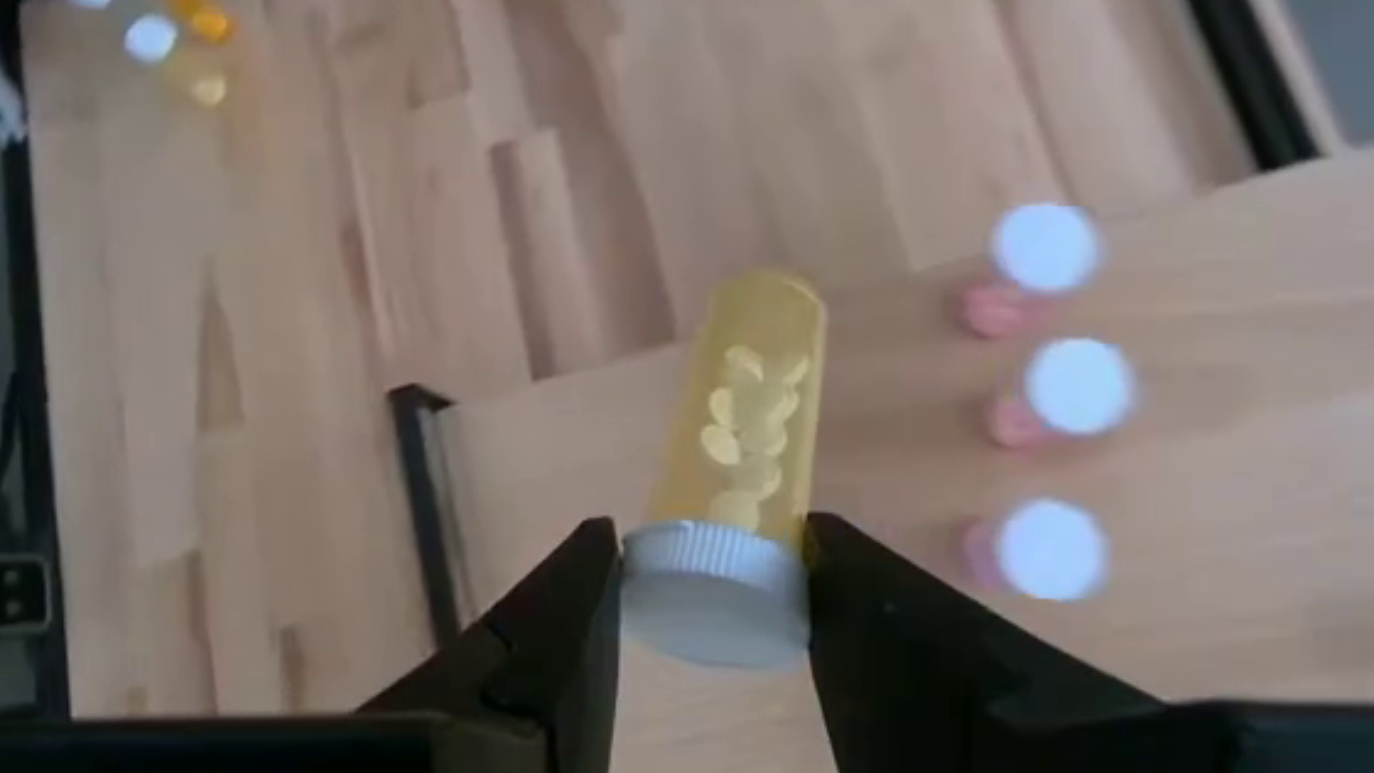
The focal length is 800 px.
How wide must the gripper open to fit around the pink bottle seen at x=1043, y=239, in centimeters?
Probably around 2.6 cm.
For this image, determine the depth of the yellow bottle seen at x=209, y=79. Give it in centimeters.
The camera is 53.0 cm from the yellow bottle seen at x=209, y=79.
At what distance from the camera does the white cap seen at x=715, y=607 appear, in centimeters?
Approximately 9.7 cm.
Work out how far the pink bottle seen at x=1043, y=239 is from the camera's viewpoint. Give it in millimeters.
It's 223 mm away.
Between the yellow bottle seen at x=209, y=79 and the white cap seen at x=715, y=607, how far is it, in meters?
The distance is about 0.581 m.
